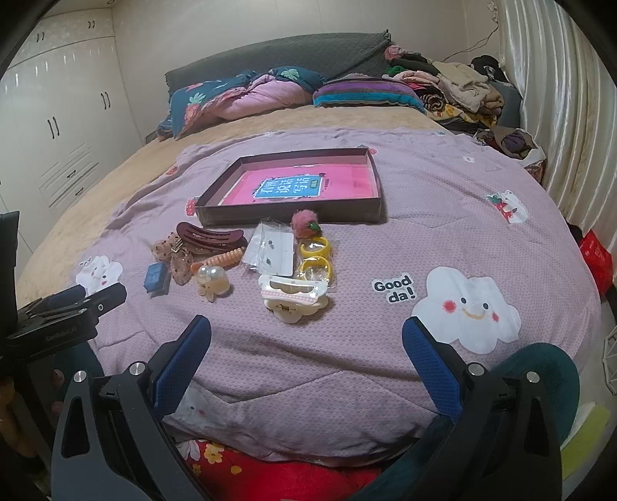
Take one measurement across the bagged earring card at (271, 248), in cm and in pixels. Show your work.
Physical size: about 6.0 cm
Endpoints: (247, 247), (294, 250)
Size in pixels = sqrt((294 - 247)^2 + (250 - 247)^2) = 47 px
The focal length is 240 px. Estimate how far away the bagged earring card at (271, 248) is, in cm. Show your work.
Distance = focal length * physical size / size in pixels = 240 * 6.0 / 47 = 30.6 cm
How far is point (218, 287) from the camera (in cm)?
26.5
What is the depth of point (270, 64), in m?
1.581
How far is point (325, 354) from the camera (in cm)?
20.5
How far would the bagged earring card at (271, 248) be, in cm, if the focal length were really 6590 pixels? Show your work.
Distance = focal length * physical size / size in pixels = 6590 * 6.0 / 47 = 841.3 cm
